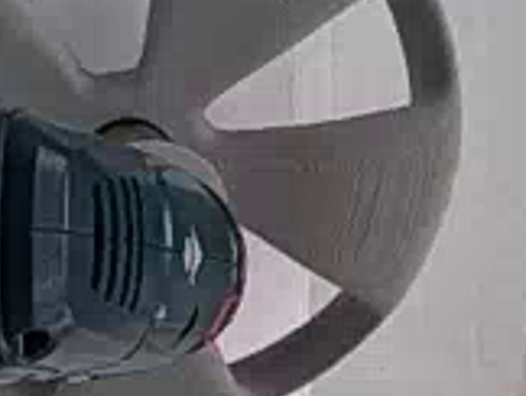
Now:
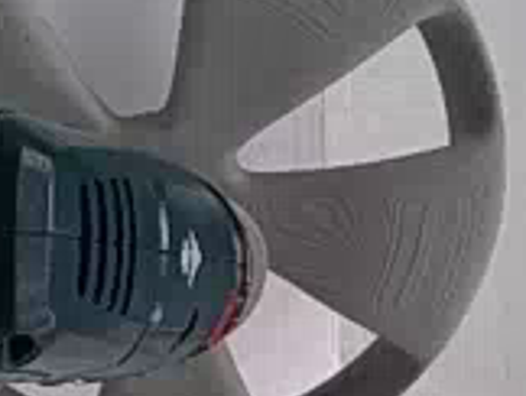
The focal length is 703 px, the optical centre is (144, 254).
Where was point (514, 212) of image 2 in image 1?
[489, 182]
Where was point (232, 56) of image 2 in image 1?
[200, 16]
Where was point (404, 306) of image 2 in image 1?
[364, 259]
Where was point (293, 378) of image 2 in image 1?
[260, 327]
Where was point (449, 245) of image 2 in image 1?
[406, 201]
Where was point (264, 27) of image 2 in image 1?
out of view
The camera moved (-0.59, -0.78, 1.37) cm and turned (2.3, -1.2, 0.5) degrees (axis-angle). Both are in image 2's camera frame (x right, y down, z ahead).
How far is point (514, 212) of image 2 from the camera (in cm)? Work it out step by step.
In image 1: (489, 182)
Lens distortion: small
Corrected for the turn = (489, 182) rotated by (-2.3, 1.2, -0.5) degrees = (506, 207)
Disparity in x = 506 − 514 = -8 px, too small to triangulate
Depth ≈ 104.8 cm
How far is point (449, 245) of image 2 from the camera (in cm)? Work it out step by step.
In image 1: (406, 201)
Lens distortion: small
Corrected for the turn = (406, 201) rotated by (-2.3, 1.2, -0.5) degrees = (422, 227)
Disparity in x = 422 − 449 = -27 px
Pixels from centre = 422 − 144 = 278 px
Depth = (focal length × move right − pixels from centre × move ahead) / disparity = (703 × (-0.59) − 278 × 1.37) / (-27) = (-414.77 − 380.86) / (-27) = -795.63 / (-27) = 29.5 cm
